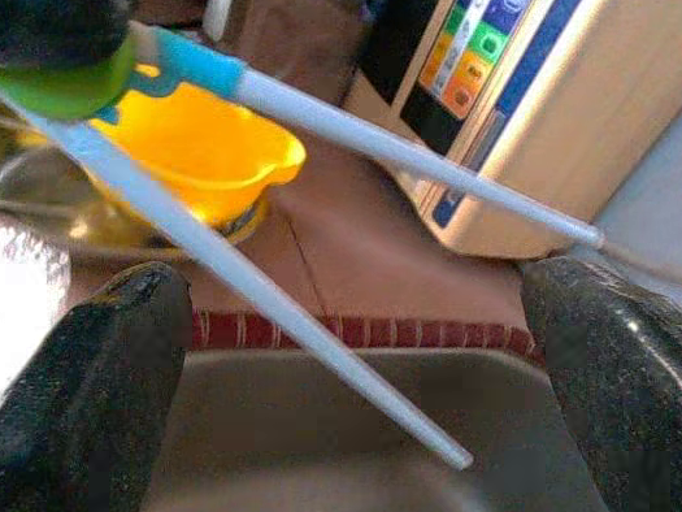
<question>How far is point (676, 421) away from point (637, 176)? (in meters)</question>
<answer>0.413 metres</answer>
<question>Determine whether point (521, 91) is positioned at a distance of less than 0.14 metres from the camera.</question>
<answer>no</answer>
<question>Tell me how far into the scene point (637, 176) sits, measured from the camera. (in meters)</question>
<answer>0.414 metres</answer>
<question>Depth reading at point (646, 442)? (in meters)</question>
<answer>0.066 metres</answer>
<question>So how far away from us is point (105, 100) in this picture? (in meters)</question>
<answer>0.096 metres</answer>
<question>What's the depth of point (676, 421) in this frame? (in meters)</question>
<answer>0.061 metres</answer>
